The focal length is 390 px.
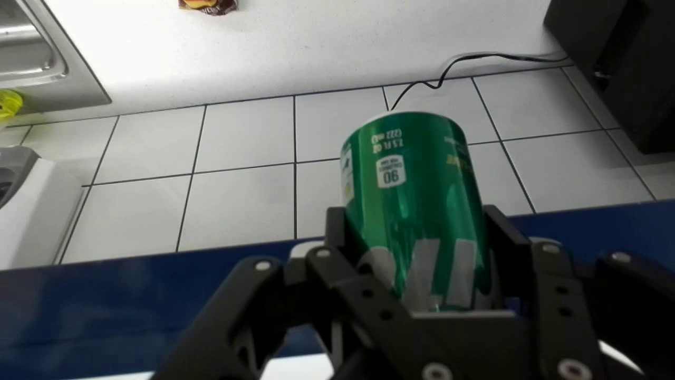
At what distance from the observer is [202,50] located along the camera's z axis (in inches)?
30.42

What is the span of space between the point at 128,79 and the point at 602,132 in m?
0.956

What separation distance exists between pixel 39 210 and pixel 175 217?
0.689 feet

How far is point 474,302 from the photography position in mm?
117

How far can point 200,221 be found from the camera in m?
0.674

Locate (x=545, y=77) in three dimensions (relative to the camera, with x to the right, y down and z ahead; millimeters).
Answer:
(449, -248, 848)

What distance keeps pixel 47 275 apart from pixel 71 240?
19.02 inches

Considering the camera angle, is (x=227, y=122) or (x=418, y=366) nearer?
(x=418, y=366)

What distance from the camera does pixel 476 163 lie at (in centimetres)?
71.1

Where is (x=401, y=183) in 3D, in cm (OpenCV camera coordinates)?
(2.1, -0.2, 13.5)

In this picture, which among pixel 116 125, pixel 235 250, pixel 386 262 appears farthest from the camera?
pixel 116 125

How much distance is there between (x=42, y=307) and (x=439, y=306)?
0.269 meters

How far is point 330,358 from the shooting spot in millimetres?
111

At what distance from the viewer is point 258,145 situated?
2.573ft

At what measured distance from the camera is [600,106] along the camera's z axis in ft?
2.557

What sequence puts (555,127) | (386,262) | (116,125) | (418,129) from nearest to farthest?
(386,262), (418,129), (555,127), (116,125)

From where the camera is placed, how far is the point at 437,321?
9.5 centimetres

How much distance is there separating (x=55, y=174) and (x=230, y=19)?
0.415 meters

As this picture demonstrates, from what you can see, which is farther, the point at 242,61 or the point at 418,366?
the point at 242,61

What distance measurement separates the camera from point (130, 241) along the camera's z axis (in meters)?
0.658

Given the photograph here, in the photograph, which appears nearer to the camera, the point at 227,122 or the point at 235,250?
the point at 235,250

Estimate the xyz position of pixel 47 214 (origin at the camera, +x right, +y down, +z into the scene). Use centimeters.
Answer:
(-49.2, 3.9, 65.2)

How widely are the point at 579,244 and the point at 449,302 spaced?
7.45 inches
